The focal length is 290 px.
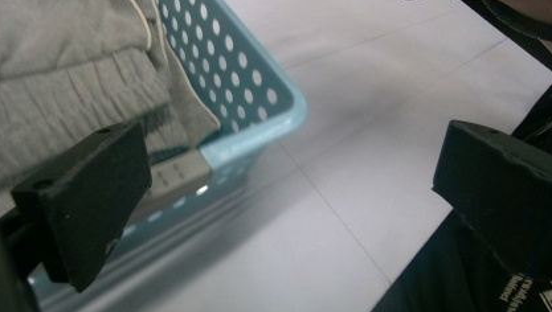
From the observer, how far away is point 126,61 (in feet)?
0.556

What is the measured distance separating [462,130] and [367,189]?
0.169 meters

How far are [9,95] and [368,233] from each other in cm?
23.3

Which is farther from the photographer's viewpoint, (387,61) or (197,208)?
(387,61)

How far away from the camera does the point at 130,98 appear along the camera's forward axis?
0.162m

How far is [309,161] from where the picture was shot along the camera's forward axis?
0.773 ft

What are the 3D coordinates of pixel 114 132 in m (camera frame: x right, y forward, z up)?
(-0.037, 0.065, 0.005)

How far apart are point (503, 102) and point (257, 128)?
0.430m

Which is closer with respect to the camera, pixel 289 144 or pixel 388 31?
pixel 289 144

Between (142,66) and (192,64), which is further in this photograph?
(192,64)

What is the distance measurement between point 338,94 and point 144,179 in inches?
9.69

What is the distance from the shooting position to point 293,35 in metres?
0.317

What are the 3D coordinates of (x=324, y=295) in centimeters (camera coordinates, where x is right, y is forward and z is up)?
(3.2, 18.5, -9.0)

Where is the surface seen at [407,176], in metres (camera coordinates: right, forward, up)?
(0.121, 0.265, -0.019)

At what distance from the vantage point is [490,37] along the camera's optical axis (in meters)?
0.502

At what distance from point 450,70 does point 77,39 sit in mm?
427

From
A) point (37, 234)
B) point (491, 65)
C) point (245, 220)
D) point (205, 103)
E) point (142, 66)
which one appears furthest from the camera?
point (491, 65)

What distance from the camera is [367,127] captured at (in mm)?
280

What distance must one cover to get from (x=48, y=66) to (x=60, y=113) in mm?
26

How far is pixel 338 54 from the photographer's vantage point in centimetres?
32.7

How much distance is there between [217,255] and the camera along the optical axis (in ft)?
0.575

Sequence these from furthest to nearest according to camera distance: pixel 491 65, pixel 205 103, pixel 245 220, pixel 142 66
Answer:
pixel 491 65 → pixel 205 103 → pixel 245 220 → pixel 142 66

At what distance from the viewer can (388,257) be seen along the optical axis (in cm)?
21.5
